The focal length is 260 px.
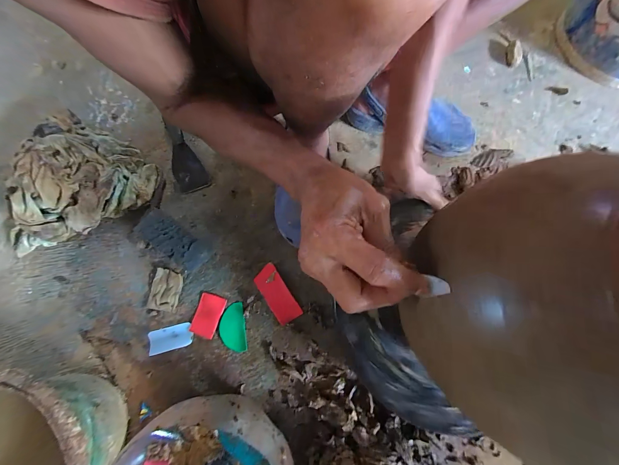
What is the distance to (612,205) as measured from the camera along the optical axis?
144mm

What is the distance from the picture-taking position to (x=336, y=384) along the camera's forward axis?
0.450m

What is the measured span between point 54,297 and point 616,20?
1216 millimetres

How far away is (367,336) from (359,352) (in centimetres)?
2.6

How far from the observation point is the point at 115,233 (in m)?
0.522

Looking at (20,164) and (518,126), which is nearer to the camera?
(20,164)

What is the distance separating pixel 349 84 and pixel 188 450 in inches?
21.84

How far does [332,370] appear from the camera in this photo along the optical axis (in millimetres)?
461

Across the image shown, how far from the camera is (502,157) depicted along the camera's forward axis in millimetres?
556

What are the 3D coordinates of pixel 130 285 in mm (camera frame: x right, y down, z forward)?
(-337, 99, 498)

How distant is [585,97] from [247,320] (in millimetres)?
877

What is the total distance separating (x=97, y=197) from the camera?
0.482m

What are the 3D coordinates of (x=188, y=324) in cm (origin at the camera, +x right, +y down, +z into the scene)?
(-22.1, 16.6, 48.2)

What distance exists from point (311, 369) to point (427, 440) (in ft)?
0.690

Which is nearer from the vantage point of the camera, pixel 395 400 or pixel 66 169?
pixel 395 400

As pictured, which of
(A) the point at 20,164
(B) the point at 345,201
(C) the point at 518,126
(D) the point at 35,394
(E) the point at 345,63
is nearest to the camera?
(E) the point at 345,63

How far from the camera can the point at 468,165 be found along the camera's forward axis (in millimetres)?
560

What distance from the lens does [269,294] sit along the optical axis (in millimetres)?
494

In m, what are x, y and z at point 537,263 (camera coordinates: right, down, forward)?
(0.143, 0.019, 0.165)

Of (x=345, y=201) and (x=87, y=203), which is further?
(x=87, y=203)

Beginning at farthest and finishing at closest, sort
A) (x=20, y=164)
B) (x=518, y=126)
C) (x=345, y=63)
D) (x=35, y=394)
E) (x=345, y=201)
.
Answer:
1. (x=518, y=126)
2. (x=20, y=164)
3. (x=35, y=394)
4. (x=345, y=201)
5. (x=345, y=63)

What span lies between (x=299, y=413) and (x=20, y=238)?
61.0 cm

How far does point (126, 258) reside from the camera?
512 millimetres
